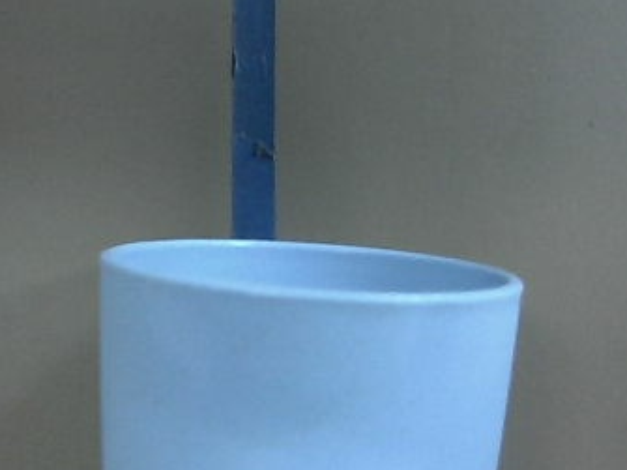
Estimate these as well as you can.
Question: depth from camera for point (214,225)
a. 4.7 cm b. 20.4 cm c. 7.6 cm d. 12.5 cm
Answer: b.

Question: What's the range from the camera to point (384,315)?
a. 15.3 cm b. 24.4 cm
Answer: a.

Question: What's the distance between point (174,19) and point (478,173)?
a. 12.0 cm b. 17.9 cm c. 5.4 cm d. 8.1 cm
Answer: d.

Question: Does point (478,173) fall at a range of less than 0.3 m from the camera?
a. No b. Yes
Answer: b.

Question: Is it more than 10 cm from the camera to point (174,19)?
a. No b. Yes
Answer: b.

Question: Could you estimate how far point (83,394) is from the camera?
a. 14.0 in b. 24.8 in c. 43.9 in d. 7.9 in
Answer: d.

